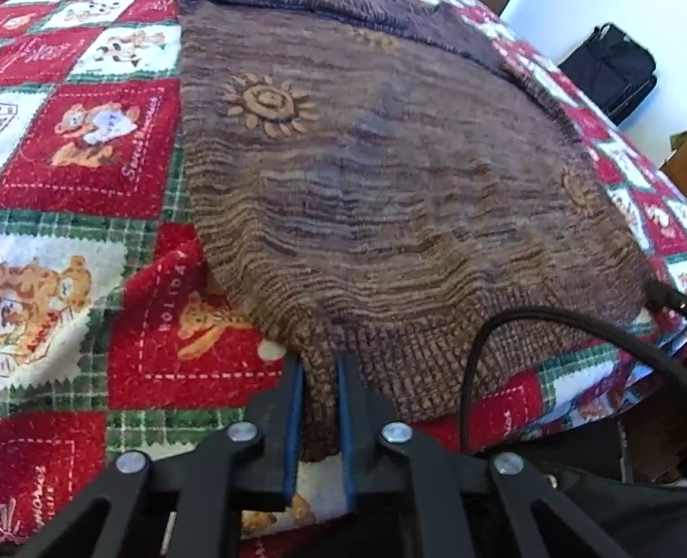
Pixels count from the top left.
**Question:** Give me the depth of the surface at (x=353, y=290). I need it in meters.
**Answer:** 0.140 meters

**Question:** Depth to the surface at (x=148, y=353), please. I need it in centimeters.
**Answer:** 10.8 centimeters

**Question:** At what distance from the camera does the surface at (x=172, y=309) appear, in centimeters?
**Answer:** 11.9 centimeters

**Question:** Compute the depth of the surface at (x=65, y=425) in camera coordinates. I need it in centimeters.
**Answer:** 8.5 centimeters

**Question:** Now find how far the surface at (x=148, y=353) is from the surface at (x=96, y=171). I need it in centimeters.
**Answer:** 8.5 centimeters

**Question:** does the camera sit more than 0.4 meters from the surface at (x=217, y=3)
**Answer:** No

